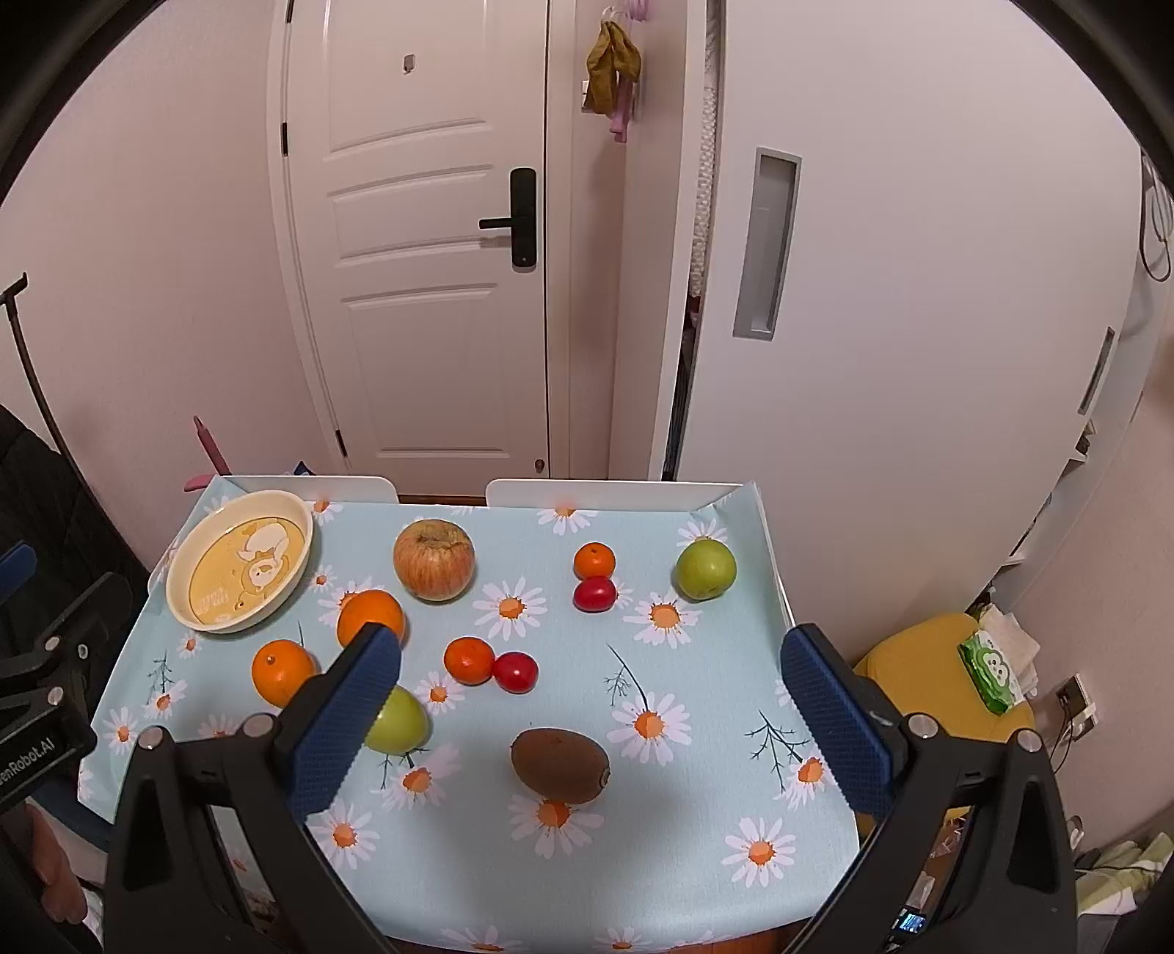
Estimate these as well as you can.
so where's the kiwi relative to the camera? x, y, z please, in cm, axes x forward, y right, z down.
(24.6, -1.7, 16.3)
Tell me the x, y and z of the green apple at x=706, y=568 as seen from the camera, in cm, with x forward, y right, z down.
(36.3, 9.9, 5.6)
